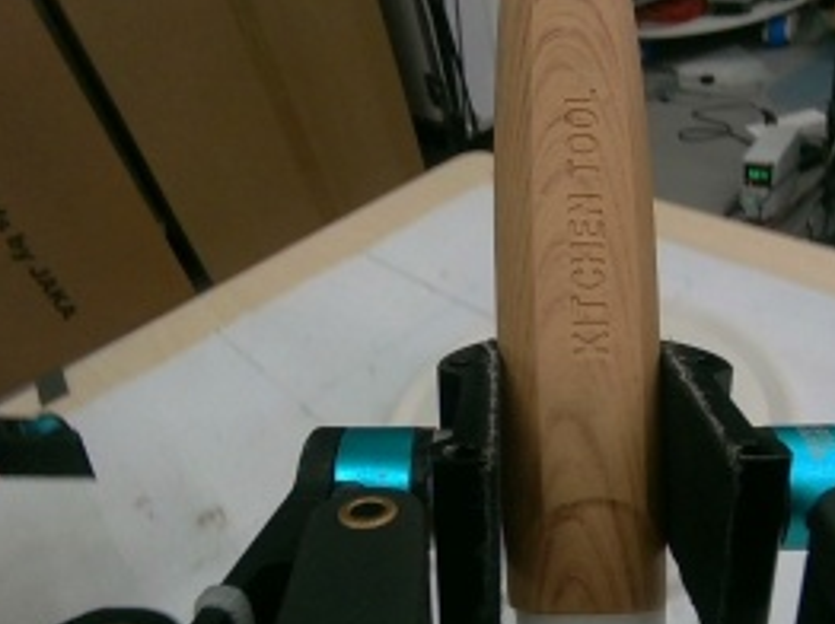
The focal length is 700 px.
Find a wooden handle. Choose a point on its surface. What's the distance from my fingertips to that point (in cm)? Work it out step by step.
Where the fingertips would meet: pixel (560, 415), depth ~ 11.2 cm
Wooden handle: pixel (575, 170), depth ~ 8.7 cm
Forward = object depth - fingertip depth = 8.7 - 11.2 = -2.5 cm
Right of the fingertips ~ 0.0 cm
Down from the fingertips ~ -3.2 cm
Distance = sqrt(forward**2 + right**2 + down**2) = sqrt((-2.5)**2 + 0.0**2 + (-3.2)**2) = 4.1 cm
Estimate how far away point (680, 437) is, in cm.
8.0
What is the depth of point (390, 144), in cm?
216.1
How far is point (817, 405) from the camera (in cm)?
34.3
